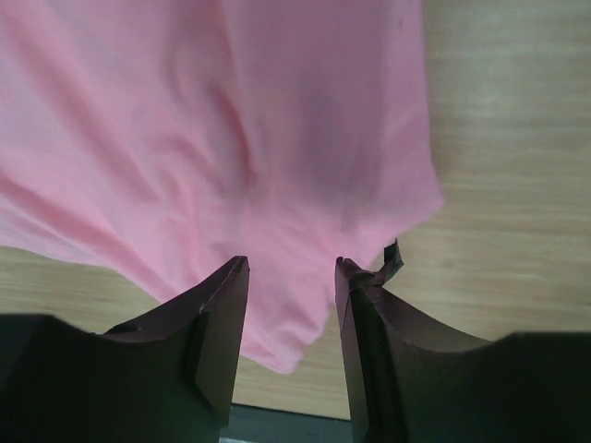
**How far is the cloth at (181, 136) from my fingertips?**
My estimate: 2.7 in.

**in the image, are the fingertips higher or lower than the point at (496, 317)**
In the image, the fingertips appear higher than the point at (496, 317).

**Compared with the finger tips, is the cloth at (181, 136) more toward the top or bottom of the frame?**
The cloth at (181, 136) is closer to the top edge than the finger tips.

